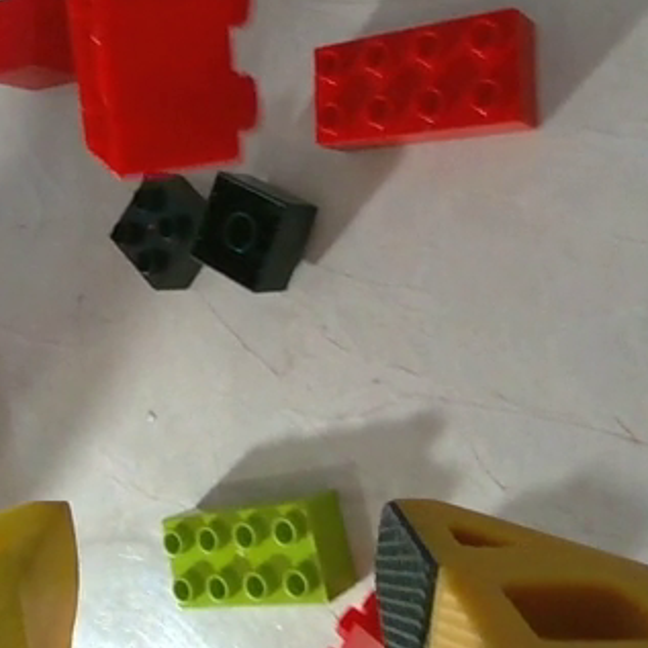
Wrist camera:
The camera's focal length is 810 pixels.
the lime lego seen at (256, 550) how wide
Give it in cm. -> Looks like 3 centimetres.
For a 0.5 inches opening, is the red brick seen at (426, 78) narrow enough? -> no
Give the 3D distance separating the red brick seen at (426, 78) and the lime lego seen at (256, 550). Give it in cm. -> Best guess: 16 centimetres.
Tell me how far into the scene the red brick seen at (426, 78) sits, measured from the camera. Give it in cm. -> Maybe 23 centimetres.
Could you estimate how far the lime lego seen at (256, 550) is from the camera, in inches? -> The camera is 10 inches from the lime lego seen at (256, 550).
